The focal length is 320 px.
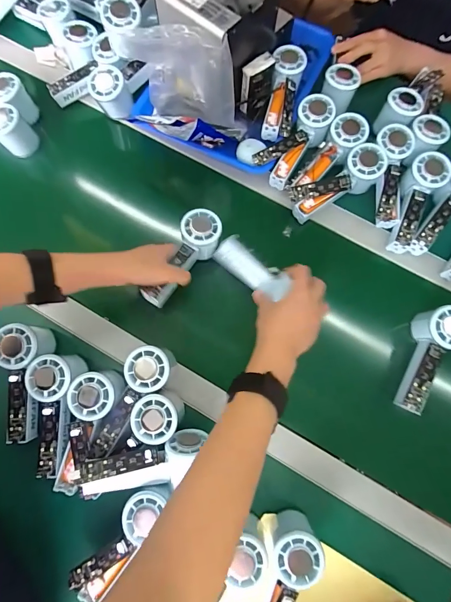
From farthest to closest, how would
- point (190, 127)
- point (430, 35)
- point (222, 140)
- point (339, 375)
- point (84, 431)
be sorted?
point (339, 375), point (430, 35), point (222, 140), point (190, 127), point (84, 431)

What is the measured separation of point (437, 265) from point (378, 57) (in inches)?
14.79

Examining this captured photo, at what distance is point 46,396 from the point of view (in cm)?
39.8

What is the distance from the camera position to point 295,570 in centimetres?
35.4

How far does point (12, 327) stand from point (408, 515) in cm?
57.2

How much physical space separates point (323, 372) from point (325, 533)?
73.2cm

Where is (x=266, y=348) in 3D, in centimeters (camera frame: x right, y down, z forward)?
(4.4, 5.1, 34.4)

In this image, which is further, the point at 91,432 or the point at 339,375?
the point at 339,375

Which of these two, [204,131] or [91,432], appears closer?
[91,432]

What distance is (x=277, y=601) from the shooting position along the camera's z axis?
0.360 meters

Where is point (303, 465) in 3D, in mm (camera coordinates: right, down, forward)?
(106, 223, 432)

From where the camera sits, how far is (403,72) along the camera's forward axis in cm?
58.2

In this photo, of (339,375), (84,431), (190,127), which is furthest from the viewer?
(339,375)

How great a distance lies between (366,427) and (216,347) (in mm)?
657

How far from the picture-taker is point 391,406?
94.6cm

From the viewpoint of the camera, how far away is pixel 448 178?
47.6cm

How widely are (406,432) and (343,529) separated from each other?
61.8cm

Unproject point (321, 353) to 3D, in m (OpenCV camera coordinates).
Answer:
(0.341, 0.187, 1.138)

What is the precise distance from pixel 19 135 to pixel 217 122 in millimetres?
317

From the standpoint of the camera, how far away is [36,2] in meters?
0.567

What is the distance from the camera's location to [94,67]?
52.0cm

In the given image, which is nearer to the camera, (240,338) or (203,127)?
(203,127)

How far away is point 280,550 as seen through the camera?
0.360m
